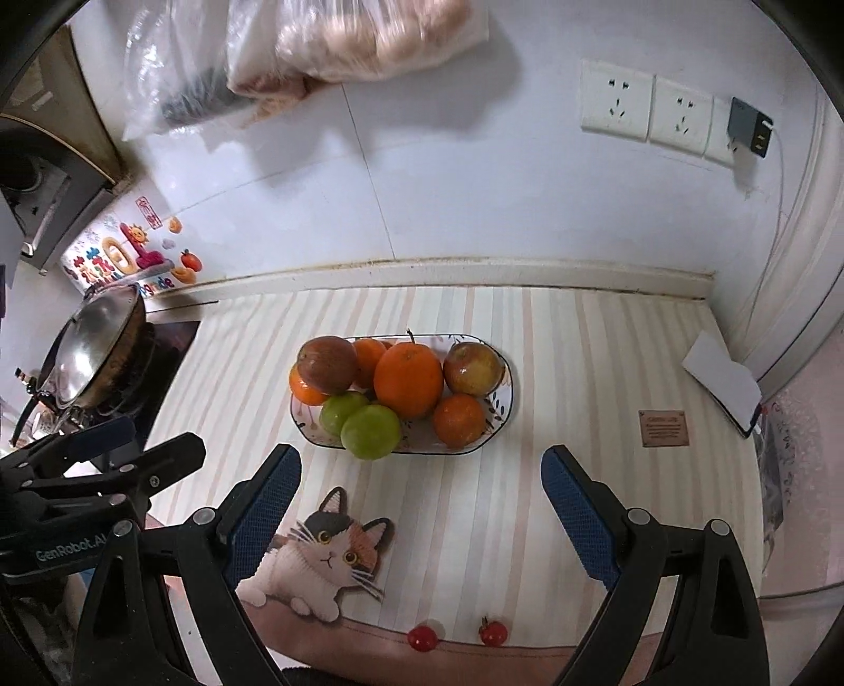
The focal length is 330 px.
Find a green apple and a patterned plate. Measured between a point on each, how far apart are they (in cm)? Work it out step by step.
Green apple: at (370, 434), depth ~ 31.0 cm
Patterned plate: at (420, 439), depth ~ 36.6 cm
Difference in the image plane ~ 5.2 cm
Depth difference = 36.6 - 31.0 = 5.6 cm
Distance = sqrt(difference in the image plane**2 + depth difference**2) = sqrt(5.2**2 + 5.6**2) = 7.6 cm
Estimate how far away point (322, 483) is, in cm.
36.4
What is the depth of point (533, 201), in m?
0.375
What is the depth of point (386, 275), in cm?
51.7
